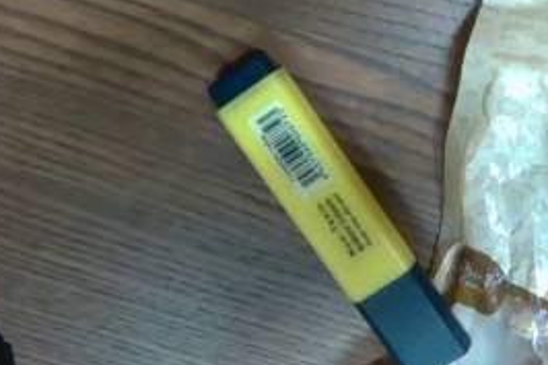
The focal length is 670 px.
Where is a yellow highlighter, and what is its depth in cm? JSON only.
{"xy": [268, 118], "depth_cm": 20.6}
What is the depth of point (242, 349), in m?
0.24
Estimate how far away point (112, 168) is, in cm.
22.4
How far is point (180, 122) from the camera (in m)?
0.22
